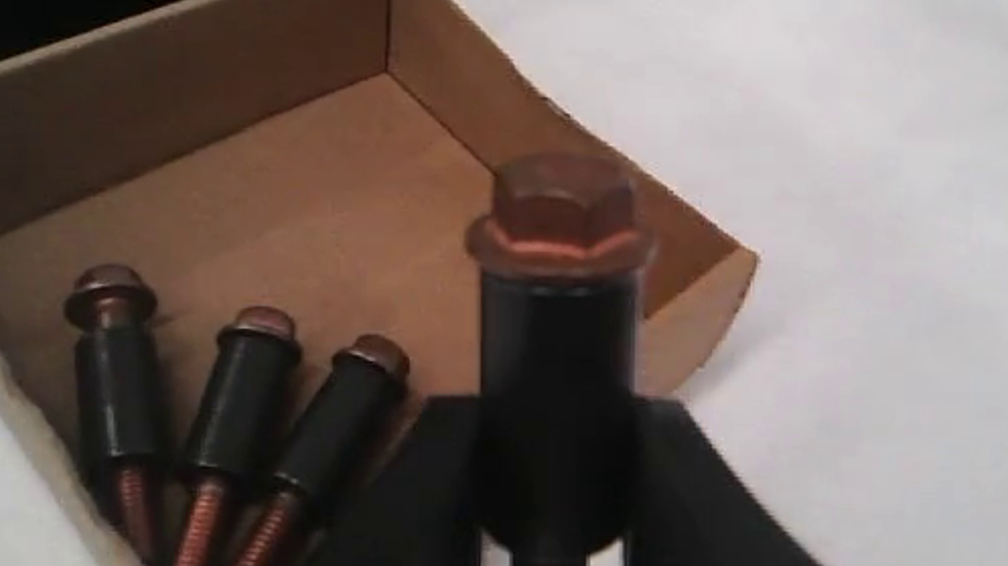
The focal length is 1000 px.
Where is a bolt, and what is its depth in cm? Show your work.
Pixel: (329, 445)
Endpoints: (274, 467), (335, 500)
Span in pixels = sqrt((335 - 274)^2 + (500 - 467)^2) = 69 px
True span ≈ 1.5 cm
Depth = focal length * true span / span in pixels = 1000 * 1.5 / 69 = 21.7 cm
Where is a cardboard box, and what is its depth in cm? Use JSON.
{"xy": [284, 140], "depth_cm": 29.3}
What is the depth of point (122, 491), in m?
0.211
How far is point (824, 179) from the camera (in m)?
0.328
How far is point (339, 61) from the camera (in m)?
0.302
